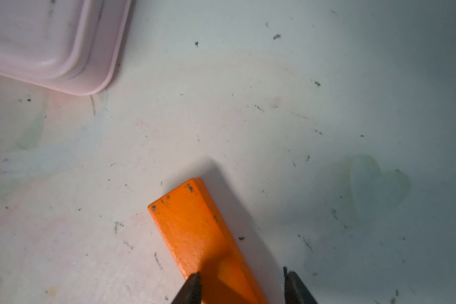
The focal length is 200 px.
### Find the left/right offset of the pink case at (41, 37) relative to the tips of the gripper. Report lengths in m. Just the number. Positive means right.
-0.092

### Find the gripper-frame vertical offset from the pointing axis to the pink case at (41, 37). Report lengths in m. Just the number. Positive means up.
0.099

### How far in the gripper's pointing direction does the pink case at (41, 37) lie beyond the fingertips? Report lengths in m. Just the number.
0.044

